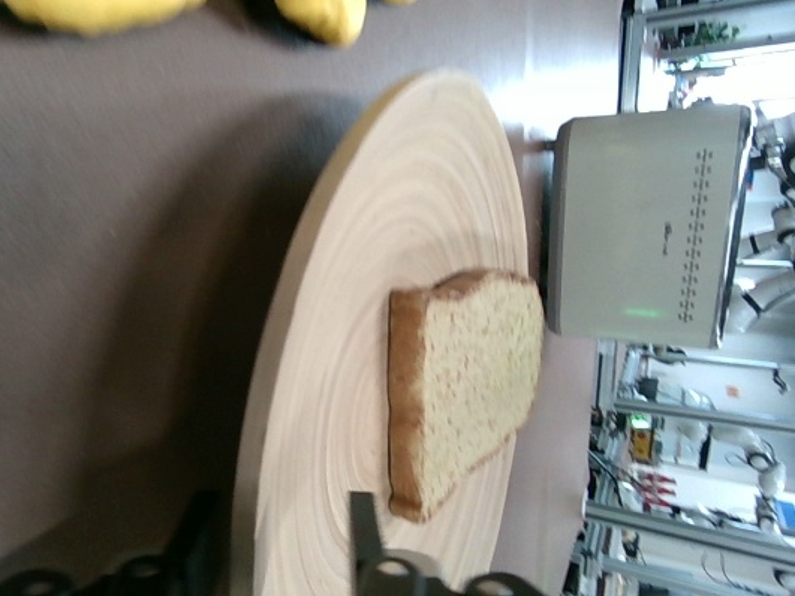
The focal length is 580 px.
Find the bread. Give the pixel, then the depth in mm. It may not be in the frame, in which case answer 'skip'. [466, 379], 305mm
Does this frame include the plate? yes
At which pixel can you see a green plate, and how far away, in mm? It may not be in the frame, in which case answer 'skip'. skip
